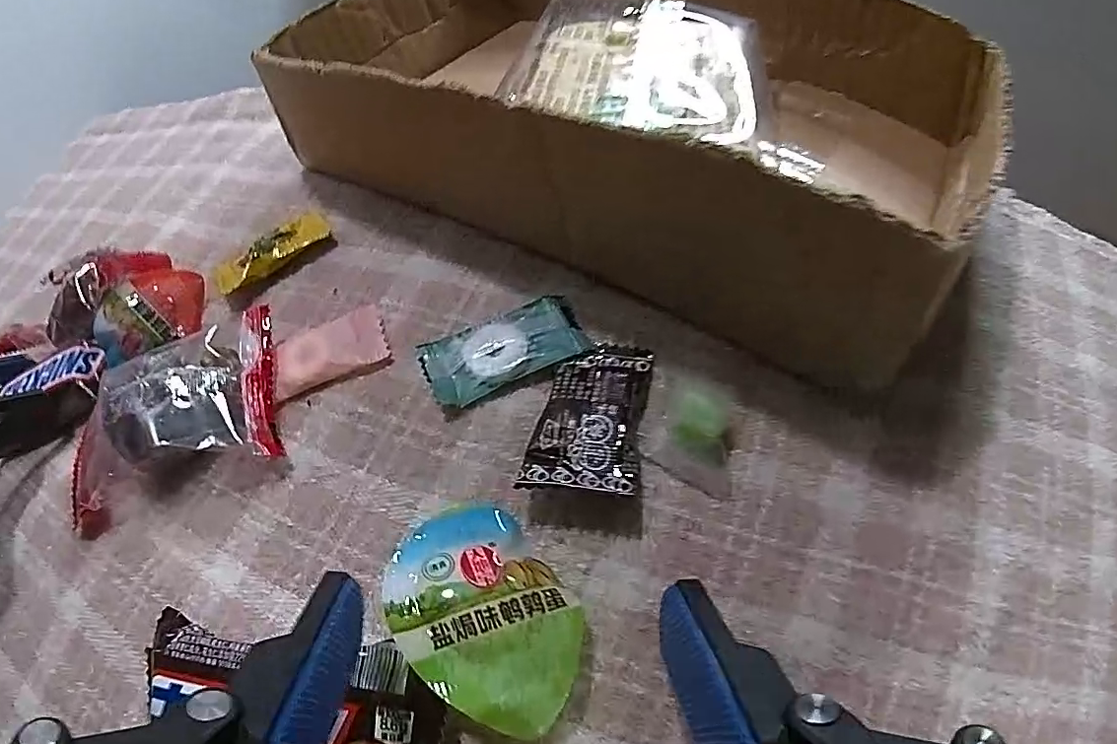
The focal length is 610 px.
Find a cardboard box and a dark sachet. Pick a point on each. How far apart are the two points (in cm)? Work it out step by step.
Cardboard box: pixel (700, 205), depth ≈ 12.5 cm
Dark sachet: pixel (589, 434), depth ≈ 14.7 cm
Offset across the image ≈ 5.7 cm
Depth offset = 14.7 - 12.5 = 2.2 cm
Total distance = √(offset across the image² + depth offset²) = √(5.7² + 2.2²) = 6.1 cm
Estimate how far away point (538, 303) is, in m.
0.179
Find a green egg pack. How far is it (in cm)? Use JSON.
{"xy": [488, 634], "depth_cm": 11.8}
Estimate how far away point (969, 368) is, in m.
0.145
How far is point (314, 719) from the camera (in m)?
0.084
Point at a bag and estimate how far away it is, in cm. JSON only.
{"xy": [641, 62], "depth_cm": 17.8}
